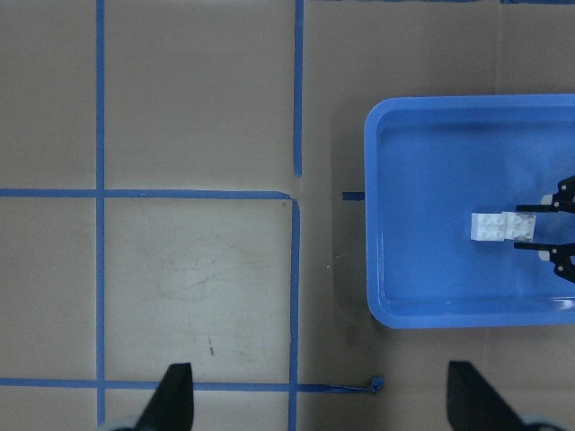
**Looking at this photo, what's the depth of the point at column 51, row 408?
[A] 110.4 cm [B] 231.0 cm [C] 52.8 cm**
[C]

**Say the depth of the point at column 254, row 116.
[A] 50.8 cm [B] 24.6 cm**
[A]

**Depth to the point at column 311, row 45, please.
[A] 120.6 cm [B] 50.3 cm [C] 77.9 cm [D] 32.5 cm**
[B]

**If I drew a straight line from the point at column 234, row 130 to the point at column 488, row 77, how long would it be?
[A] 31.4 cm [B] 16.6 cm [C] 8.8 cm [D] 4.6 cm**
[A]

